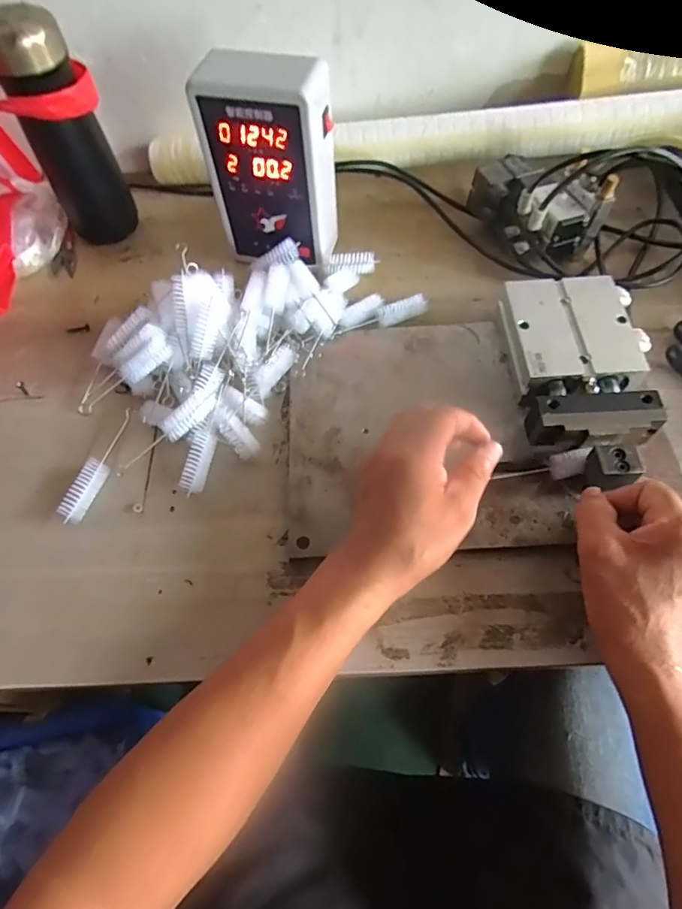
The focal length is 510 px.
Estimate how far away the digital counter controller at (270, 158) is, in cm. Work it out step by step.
Edges: (240, 51), (250, 261)
Real size parallel to the image plane ≈ 19.5 cm
Size in pixels = √((250 - 240)² + (261 - 51)²) = 210 px
Distance = focal length × real size / size in pixels = 510 × 19.5 / 210 = 47.4 cm
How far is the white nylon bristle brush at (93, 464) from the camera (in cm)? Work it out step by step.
Edges: (130, 411), (63, 522)
Real size parallel to the image plane ≈ 11.0 cm
Size in pixels = √((130 - 63)² + (522 - 411)²) = 130 px
Distance = focal length × real size / size in pixels = 510 × 11.0 / 130 = 43.2 cm
